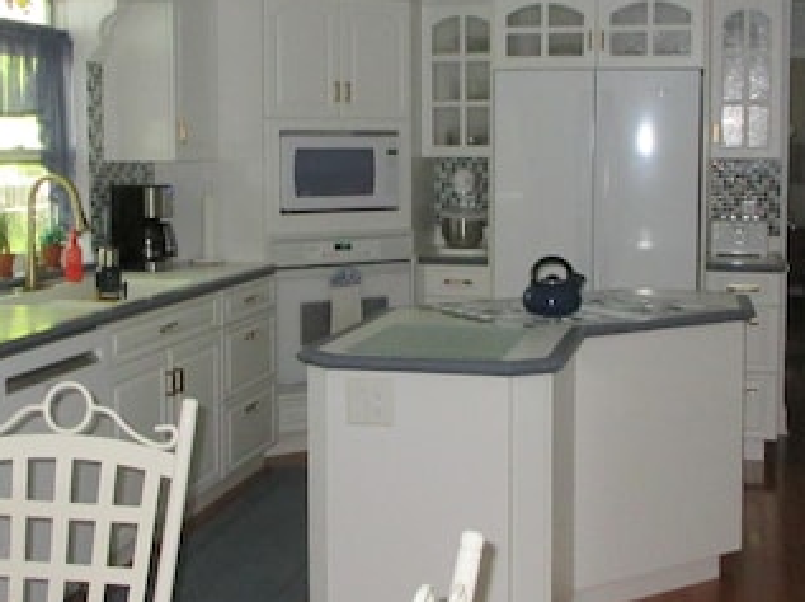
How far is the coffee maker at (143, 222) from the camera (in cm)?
499.6
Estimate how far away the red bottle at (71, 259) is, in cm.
457.0
